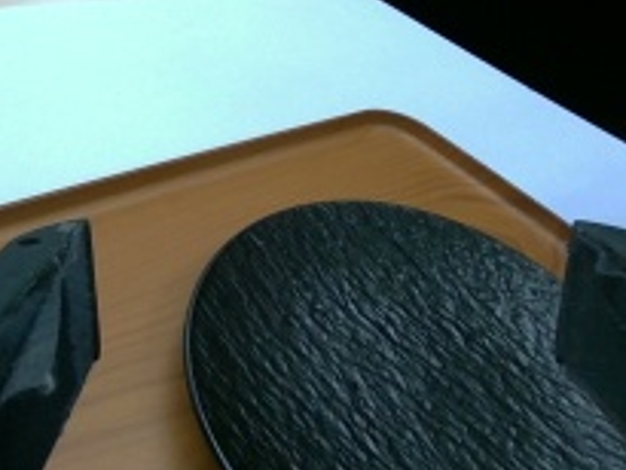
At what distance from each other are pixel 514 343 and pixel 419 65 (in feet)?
1.17

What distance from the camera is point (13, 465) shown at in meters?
0.07

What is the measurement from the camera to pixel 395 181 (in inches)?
16.91

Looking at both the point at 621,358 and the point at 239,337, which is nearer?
the point at 621,358

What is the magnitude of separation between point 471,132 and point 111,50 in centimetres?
27.8

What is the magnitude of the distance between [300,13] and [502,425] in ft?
1.51

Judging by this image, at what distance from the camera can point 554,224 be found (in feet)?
1.40

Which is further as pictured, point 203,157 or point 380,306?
point 203,157

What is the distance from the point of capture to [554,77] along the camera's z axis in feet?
3.48

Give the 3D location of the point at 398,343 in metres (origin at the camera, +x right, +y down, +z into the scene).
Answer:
(0.036, 0.046, 0.290)

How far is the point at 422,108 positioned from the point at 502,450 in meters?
0.33

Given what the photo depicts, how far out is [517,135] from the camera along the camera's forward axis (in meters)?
0.53

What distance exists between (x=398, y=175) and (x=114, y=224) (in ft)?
0.63

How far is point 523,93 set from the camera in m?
0.61

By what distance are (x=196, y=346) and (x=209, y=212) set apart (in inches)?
4.49

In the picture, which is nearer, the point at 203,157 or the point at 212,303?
the point at 212,303

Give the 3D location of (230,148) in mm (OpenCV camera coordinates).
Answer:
(-49, -52, 389)

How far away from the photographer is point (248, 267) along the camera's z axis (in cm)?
29.7

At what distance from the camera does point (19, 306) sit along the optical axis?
0.07 meters

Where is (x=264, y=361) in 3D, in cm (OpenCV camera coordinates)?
(-2.0, 5.0, 26.5)

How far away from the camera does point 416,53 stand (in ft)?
2.02

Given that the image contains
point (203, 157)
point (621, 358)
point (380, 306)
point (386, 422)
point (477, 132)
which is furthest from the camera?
point (477, 132)

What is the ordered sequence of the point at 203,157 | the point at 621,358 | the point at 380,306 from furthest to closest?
the point at 203,157 > the point at 380,306 > the point at 621,358
